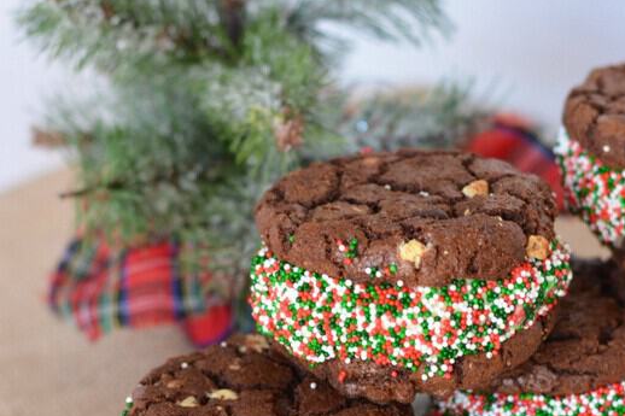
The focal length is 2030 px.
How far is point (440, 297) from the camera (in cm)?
46.8
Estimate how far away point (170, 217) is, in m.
0.613
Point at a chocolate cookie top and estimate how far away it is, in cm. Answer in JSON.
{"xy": [408, 217], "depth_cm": 47.9}
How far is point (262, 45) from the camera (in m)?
0.581
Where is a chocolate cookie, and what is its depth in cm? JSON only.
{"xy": [408, 271], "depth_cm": 46.6}
